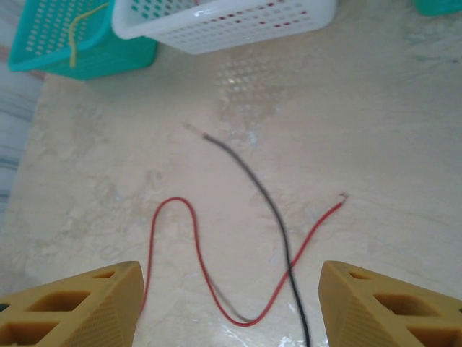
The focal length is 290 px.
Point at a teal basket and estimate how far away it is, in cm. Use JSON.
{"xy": [40, 47], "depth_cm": 49.2}
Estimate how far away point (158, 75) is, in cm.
42.9
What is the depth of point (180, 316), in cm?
31.7
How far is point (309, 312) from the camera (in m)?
0.252
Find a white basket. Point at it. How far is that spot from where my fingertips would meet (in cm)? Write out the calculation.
Where the fingertips would meet: pixel (231, 274), depth ≈ 9.4 cm
White basket: pixel (217, 24), depth ≈ 29.3 cm
Ahead = object depth - fingertip depth = 29.3 - 9.4 = 19.9 cm
Right of the fingertips ≈ -1.3 cm
Down from the fingertips ≈ -18.6 cm
Distance = sqrt(ahead^2 + right^2 + down^2) = sqrt(19.9^2 + (-1.3)^2 + (-18.6)^2) = 27.3 cm
